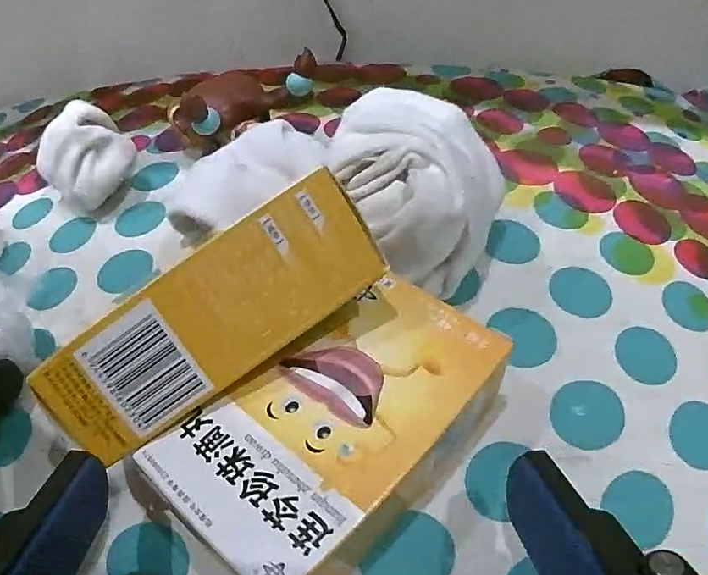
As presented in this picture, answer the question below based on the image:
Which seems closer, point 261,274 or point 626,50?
point 261,274

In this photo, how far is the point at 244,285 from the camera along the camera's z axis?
11.1cm

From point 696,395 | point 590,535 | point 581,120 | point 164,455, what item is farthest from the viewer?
point 581,120

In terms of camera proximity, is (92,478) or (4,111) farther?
(4,111)

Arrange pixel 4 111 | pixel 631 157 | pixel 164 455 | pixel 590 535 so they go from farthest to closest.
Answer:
1. pixel 4 111
2. pixel 631 157
3. pixel 164 455
4. pixel 590 535

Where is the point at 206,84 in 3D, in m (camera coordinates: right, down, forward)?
(-0.068, -0.096, 0.225)

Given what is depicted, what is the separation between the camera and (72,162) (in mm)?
201

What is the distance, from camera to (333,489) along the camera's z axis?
0.103 m

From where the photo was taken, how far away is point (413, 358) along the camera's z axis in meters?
0.124

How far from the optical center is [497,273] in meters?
0.183

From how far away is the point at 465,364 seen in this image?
12.3 cm

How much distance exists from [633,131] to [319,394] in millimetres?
237

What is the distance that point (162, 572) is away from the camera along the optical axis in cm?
11.5

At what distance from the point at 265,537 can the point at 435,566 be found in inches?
1.88

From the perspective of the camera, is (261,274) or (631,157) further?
(631,157)

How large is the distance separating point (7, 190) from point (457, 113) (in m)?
0.246

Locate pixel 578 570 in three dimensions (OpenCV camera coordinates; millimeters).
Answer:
(40, 48, 75)

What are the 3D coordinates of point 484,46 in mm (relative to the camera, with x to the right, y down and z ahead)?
(85, -152, 298)

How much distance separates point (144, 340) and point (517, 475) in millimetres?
87

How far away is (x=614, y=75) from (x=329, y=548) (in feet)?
1.085

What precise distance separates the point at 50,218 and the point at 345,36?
0.674 feet

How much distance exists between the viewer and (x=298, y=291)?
4.55 inches

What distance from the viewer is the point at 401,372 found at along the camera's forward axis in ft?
0.399
